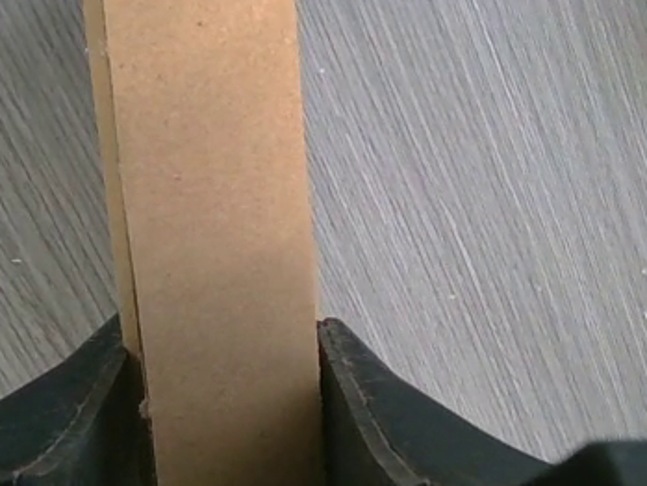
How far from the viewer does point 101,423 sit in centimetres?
9.1

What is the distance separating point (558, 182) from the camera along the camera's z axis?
0.332 metres

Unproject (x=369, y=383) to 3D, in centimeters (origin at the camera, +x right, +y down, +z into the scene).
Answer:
(0.6, 2.0, 10.4)

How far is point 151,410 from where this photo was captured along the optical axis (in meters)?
0.106

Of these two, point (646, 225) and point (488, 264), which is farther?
point (646, 225)

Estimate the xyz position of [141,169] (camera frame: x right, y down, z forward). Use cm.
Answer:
(-2.6, -1.0, 10.2)

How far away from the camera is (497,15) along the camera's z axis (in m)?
0.308

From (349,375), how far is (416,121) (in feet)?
0.642

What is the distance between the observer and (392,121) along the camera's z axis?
282 mm

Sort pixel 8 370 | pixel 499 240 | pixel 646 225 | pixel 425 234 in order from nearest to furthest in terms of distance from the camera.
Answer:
pixel 8 370 < pixel 425 234 < pixel 499 240 < pixel 646 225

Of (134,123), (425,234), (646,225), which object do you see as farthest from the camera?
(646,225)

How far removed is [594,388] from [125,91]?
0.308 metres

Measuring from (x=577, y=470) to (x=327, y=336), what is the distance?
0.087 metres

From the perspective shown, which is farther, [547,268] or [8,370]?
[547,268]

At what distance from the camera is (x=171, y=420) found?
0.108m

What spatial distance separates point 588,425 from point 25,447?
32.1cm

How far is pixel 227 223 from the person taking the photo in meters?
0.108

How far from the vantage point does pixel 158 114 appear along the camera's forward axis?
0.102 metres

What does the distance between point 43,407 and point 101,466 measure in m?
0.011

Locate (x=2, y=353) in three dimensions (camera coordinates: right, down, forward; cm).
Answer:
(-9.7, 3.3, 21.0)

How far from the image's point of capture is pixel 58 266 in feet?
0.715

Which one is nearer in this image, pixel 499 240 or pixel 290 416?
pixel 290 416
